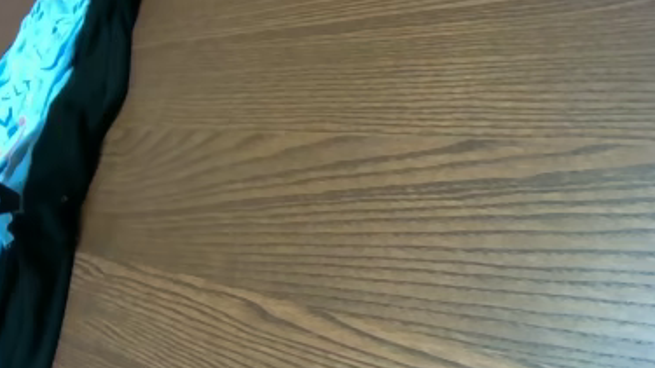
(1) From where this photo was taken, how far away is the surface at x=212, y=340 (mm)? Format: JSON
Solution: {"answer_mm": 412}
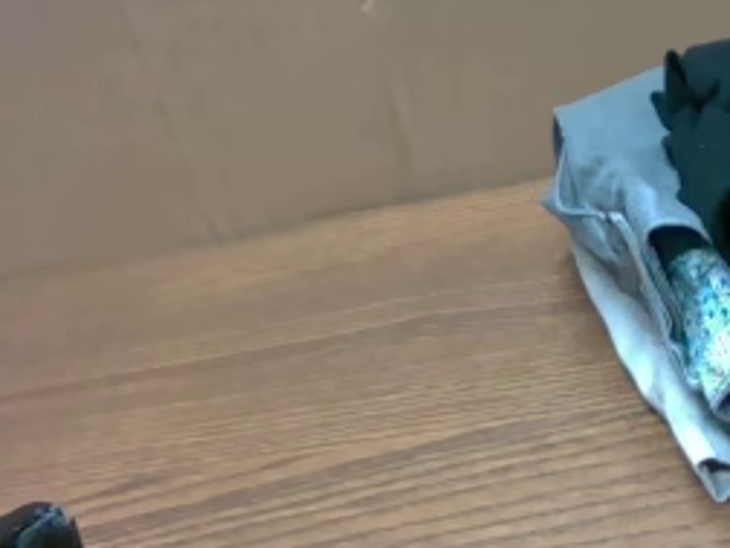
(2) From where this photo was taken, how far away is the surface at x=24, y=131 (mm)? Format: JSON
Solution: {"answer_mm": 669}
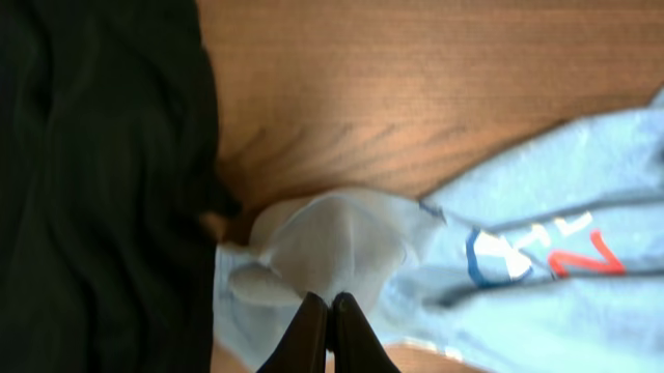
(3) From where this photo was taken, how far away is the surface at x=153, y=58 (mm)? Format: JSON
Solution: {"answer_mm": 210}
